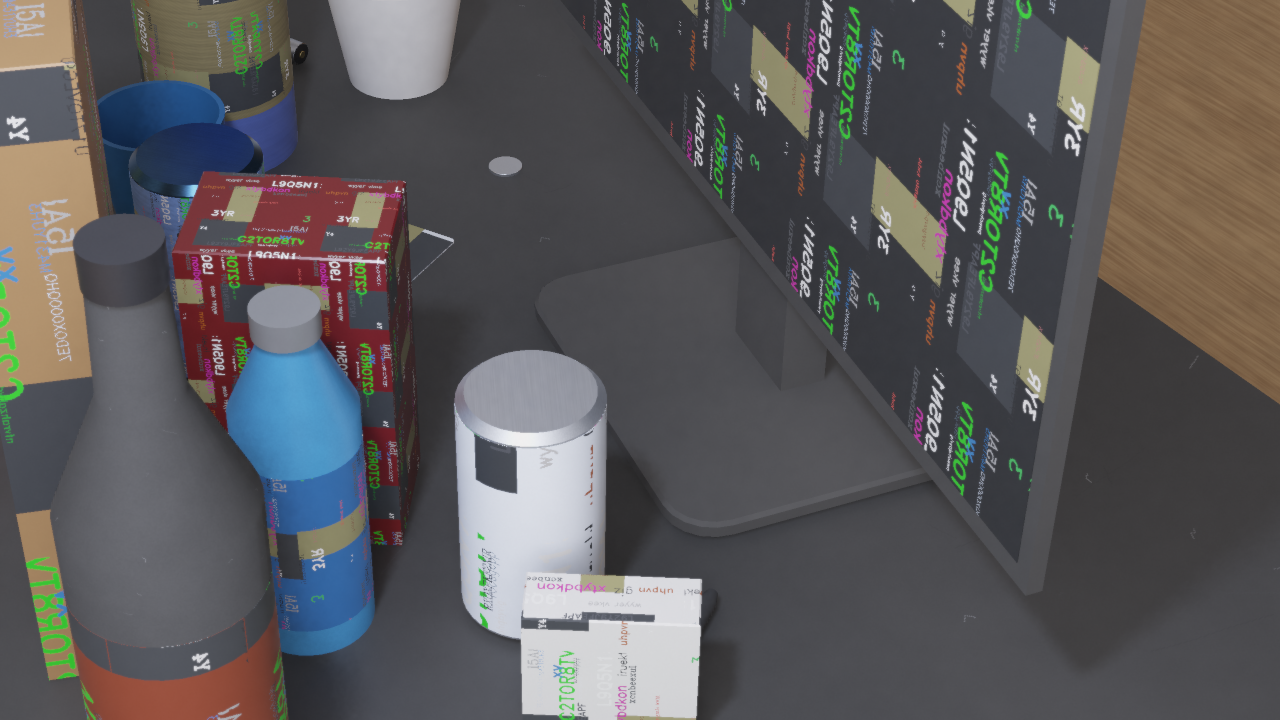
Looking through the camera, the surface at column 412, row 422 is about 43 in away.
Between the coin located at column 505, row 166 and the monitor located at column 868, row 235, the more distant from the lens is the coin.
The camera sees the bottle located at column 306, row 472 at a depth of 37 in.
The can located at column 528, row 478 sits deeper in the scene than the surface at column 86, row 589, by 6 in.
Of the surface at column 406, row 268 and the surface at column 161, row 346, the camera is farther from the surface at column 406, row 268.
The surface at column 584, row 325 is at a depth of 47 in.
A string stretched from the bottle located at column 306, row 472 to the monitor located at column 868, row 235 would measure 10 in.
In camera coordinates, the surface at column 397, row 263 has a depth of 40 in.
